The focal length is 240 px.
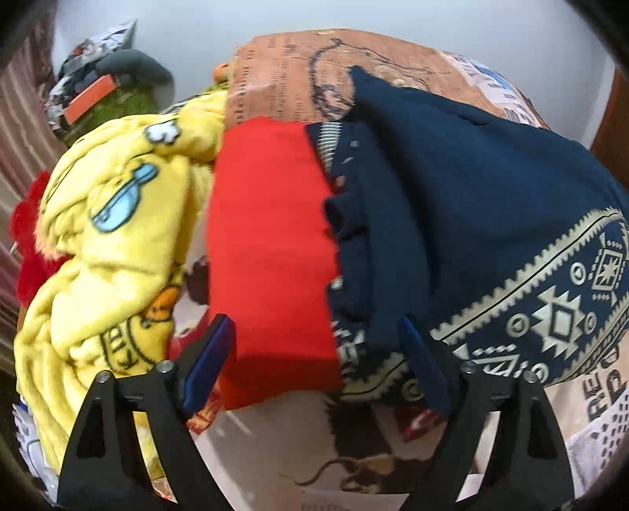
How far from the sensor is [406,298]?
0.333 feet

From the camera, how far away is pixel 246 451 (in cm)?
11.5

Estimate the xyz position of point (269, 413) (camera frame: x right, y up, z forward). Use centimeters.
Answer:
(-3.0, -10.6, 13.3)

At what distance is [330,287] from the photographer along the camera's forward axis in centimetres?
12.8

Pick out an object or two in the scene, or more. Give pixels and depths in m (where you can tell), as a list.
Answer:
- folded red garment (271, 252): 0.140 m
- navy patterned garment (491, 204)
- yellow cartoon blanket (118, 236): 0.132 m

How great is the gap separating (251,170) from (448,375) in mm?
175

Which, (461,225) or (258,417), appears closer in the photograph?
(461,225)

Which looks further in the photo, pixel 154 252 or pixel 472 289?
pixel 154 252

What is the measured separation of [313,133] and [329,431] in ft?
0.739

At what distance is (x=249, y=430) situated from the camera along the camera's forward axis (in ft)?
0.412

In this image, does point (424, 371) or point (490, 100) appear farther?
point (490, 100)

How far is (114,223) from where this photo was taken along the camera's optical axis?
132mm

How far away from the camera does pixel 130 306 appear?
0.127m

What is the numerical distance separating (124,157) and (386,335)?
0.848 feet

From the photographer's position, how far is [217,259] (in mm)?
140

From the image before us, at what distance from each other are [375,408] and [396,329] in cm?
6.6

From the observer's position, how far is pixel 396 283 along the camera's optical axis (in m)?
0.104

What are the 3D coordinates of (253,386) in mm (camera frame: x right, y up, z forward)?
(-34, -74, 117)
